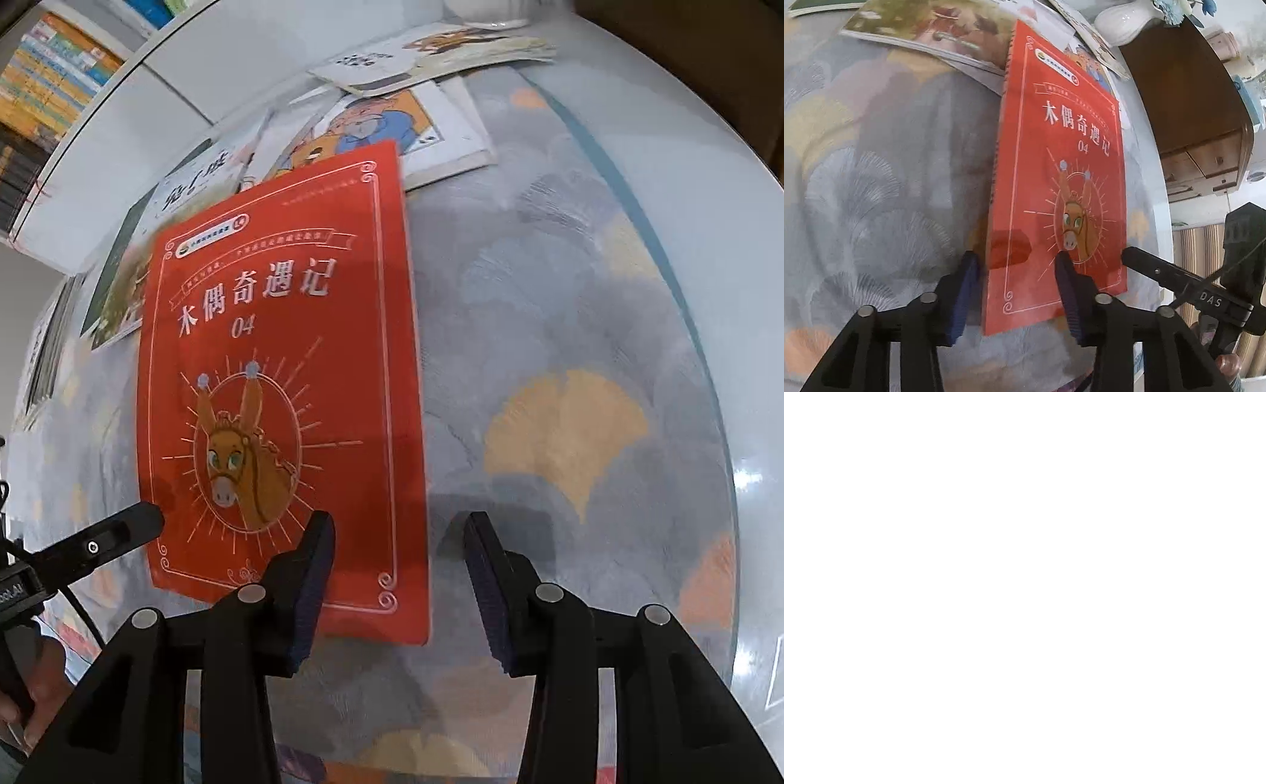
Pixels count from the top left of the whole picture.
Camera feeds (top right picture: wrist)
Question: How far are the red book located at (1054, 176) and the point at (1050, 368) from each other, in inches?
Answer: ~5.9 in

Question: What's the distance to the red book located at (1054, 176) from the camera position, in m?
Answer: ~0.148 m

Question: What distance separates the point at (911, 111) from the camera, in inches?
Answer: ~4.5 in

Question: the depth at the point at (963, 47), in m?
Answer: ~0.123 m

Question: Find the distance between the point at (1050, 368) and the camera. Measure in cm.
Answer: ~13.4 cm

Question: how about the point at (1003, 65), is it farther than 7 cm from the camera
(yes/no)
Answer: Yes

